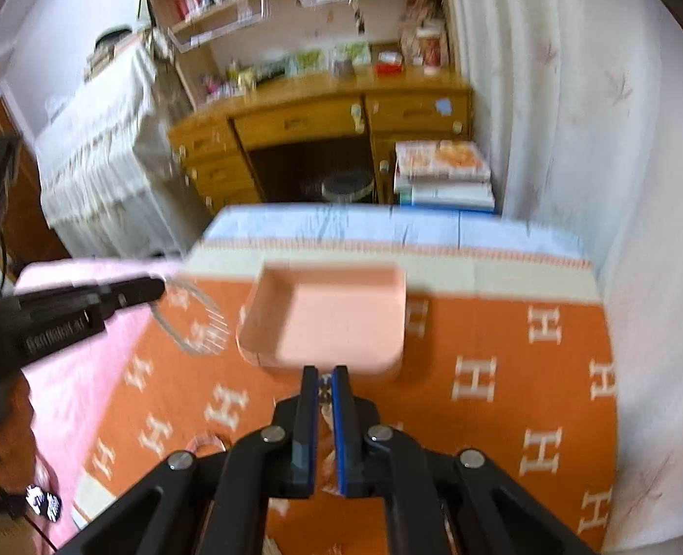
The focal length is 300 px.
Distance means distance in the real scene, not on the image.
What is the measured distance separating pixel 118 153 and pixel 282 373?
1380mm

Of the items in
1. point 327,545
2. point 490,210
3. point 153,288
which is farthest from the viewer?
point 490,210

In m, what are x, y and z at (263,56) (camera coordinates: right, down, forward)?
(-0.367, -1.126, 1.170)

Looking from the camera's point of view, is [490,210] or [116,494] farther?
[490,210]

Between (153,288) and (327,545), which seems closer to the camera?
(153,288)

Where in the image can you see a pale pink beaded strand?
[326, 395]

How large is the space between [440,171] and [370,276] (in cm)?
49.4

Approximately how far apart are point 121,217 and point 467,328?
5.654ft

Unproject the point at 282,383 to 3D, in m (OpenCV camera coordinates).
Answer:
(-0.066, 0.118, 0.315)

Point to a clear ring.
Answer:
(209, 440)

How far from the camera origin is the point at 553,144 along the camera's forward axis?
0.41m

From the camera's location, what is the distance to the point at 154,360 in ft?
1.19

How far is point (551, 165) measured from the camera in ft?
1.39

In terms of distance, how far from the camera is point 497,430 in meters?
0.24

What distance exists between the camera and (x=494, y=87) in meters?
0.60

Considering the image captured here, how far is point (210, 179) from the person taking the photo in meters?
1.20

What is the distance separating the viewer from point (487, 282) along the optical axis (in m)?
0.35

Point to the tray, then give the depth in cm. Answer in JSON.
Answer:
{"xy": [336, 316], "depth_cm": 36.0}

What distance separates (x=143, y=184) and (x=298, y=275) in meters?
1.22

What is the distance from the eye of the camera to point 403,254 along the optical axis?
408 millimetres
